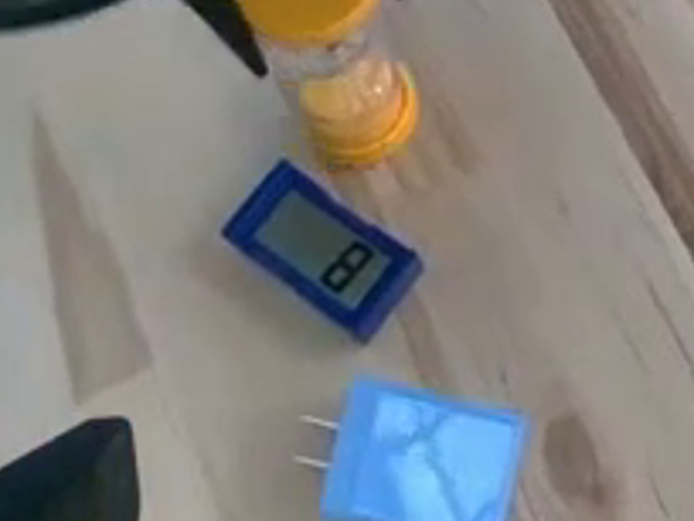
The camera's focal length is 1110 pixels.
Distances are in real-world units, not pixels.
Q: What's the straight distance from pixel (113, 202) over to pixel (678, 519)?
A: 0.227 m
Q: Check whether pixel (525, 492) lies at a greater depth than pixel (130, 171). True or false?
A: false
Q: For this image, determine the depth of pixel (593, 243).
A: 0.372 m
